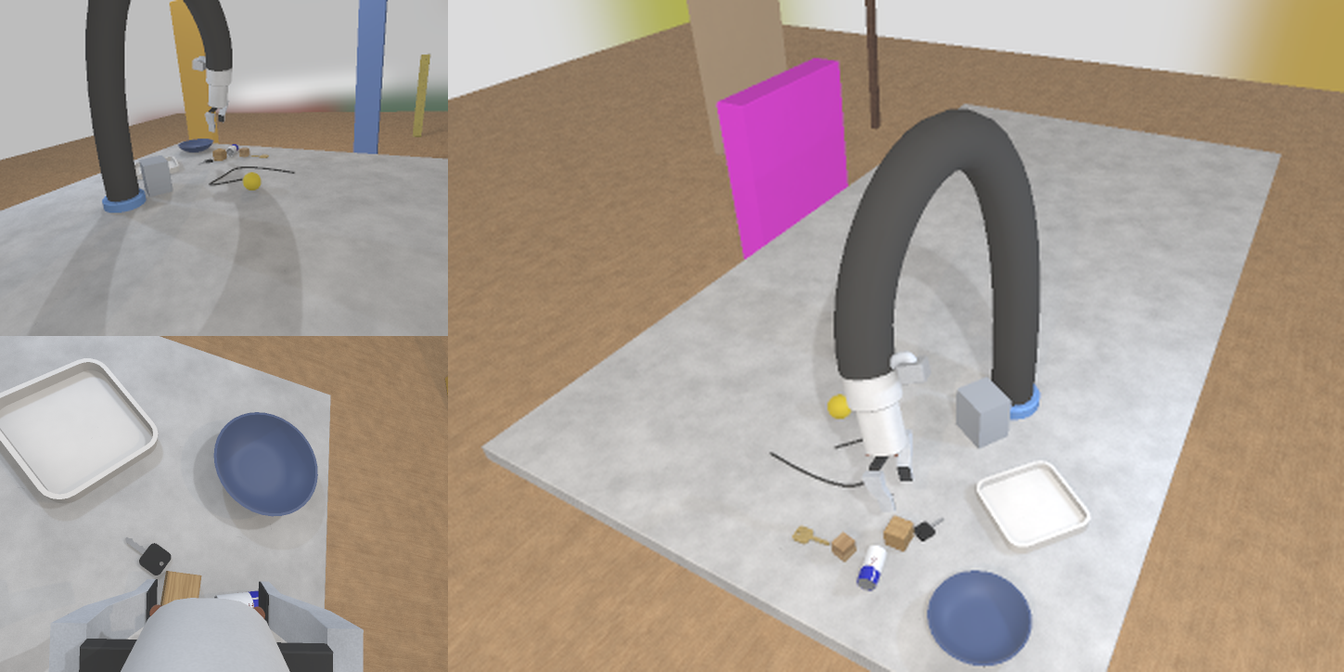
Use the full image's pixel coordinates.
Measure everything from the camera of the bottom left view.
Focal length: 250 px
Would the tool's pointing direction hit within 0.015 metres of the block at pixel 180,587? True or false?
false

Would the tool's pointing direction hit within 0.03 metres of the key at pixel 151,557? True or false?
false

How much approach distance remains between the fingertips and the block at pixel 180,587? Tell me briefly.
0.064 metres forward.

